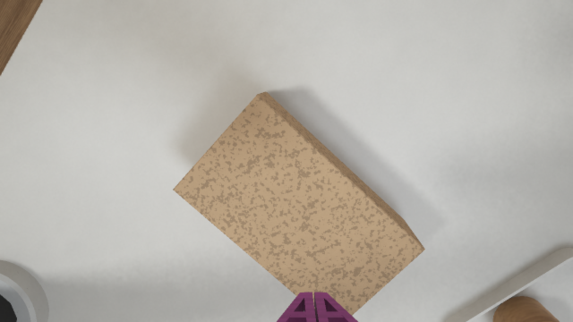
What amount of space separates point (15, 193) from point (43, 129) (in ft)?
0.214

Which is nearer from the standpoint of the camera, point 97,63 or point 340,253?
point 340,253

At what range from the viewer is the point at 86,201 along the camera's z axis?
0.330m

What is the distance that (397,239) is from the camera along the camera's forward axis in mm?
262

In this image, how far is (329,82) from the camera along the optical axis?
0.983 feet

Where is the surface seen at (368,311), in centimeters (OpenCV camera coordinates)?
(7.3, 13.4, 34.0)

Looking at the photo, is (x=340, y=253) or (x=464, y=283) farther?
(x=464, y=283)

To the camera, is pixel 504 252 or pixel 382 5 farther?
pixel 504 252

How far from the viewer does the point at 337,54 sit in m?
0.295

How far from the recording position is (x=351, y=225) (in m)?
0.261

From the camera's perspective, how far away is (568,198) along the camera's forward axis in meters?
0.310

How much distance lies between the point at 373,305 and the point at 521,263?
13.0 centimetres

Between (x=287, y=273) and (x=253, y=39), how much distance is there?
6.99 inches

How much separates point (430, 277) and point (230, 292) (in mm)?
176

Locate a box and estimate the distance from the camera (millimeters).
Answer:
(298, 207), 260 millimeters

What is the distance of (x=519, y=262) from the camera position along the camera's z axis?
32.4 cm

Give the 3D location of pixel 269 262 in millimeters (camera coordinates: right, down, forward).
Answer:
(-12, 72, 270)

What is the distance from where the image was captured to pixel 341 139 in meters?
0.309
